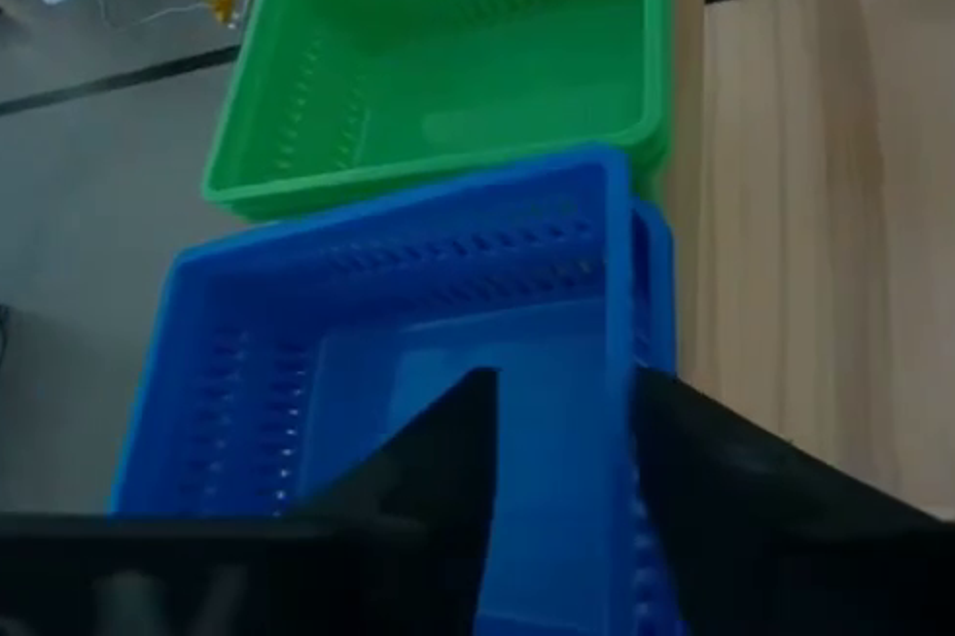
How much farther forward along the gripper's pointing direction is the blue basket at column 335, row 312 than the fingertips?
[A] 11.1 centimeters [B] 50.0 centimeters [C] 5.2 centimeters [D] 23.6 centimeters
A
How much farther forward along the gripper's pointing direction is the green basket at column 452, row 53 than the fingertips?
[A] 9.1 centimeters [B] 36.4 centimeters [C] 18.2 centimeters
C
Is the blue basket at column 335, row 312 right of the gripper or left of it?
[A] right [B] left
B
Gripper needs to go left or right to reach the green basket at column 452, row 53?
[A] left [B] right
A
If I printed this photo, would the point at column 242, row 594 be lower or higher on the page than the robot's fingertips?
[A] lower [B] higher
A
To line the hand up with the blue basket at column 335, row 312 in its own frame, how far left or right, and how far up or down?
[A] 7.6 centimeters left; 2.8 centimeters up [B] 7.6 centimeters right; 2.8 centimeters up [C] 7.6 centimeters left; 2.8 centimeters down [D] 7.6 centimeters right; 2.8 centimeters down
C
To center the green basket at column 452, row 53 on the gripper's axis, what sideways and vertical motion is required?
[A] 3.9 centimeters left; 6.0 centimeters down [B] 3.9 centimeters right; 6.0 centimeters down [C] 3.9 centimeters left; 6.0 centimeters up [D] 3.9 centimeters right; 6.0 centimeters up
C
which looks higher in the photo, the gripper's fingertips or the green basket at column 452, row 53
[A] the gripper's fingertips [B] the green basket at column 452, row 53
B
